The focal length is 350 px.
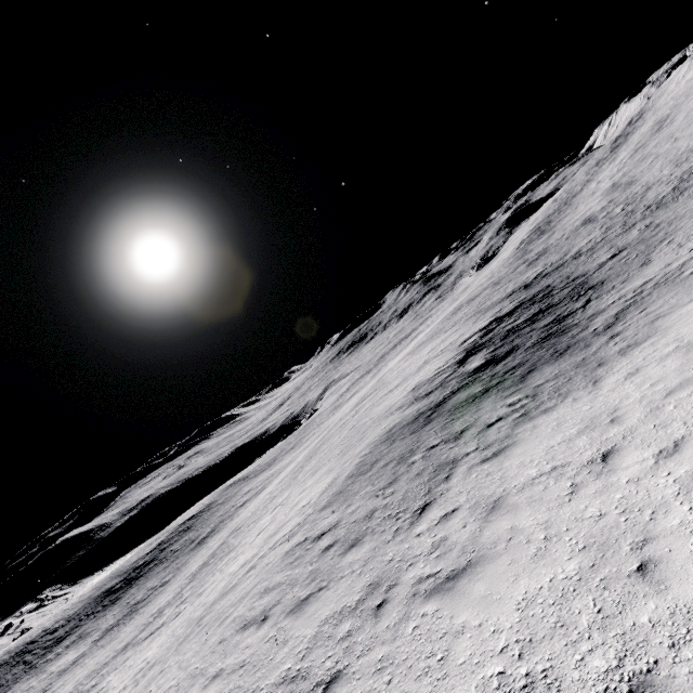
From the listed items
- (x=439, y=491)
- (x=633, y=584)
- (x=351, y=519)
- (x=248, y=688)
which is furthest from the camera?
(x=351, y=519)

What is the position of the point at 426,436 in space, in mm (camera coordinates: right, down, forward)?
(3076, 3494, 13391)

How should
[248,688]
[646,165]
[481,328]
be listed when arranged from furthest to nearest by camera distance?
1. [646,165]
2. [481,328]
3. [248,688]

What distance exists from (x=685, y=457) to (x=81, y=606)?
7445cm

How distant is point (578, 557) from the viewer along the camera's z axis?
4465mm

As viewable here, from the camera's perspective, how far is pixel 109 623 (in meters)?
39.7

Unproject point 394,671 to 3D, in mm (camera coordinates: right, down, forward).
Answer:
(638, 4306, 4586)

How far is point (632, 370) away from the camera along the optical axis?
8.72m

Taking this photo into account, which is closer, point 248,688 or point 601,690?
point 601,690

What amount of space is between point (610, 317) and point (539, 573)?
13.1 metres

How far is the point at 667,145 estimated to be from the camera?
151 ft

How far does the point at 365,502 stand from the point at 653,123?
9994 cm

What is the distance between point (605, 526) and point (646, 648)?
182cm

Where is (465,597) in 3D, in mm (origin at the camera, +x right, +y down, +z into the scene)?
(1736, 3671, 5074)

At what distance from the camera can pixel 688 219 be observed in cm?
1989

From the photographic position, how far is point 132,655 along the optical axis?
2158cm

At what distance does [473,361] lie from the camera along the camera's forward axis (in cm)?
1942

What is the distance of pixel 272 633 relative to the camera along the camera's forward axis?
24.8 ft

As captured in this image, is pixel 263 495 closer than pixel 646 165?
Yes

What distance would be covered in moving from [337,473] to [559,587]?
13159 mm

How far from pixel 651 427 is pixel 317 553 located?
857 cm

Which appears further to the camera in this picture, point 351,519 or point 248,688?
point 351,519

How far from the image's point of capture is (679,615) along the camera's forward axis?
3117mm
